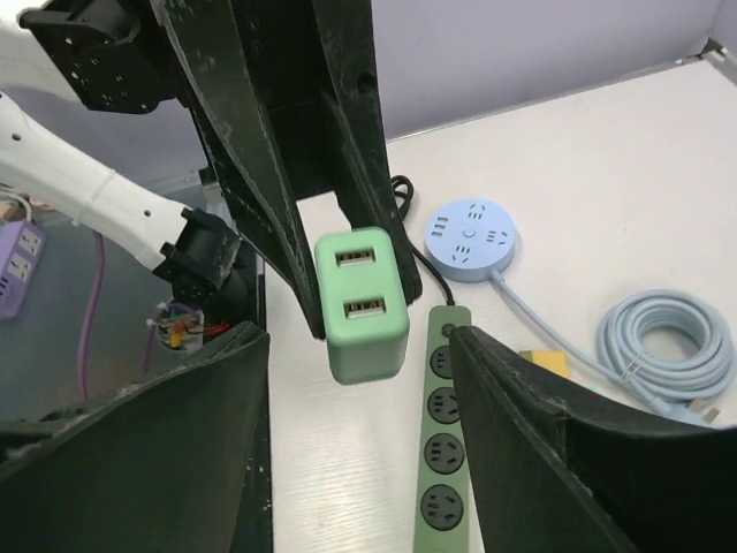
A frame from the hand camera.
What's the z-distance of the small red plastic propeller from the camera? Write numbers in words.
not visible
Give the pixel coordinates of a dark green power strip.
(443, 461)
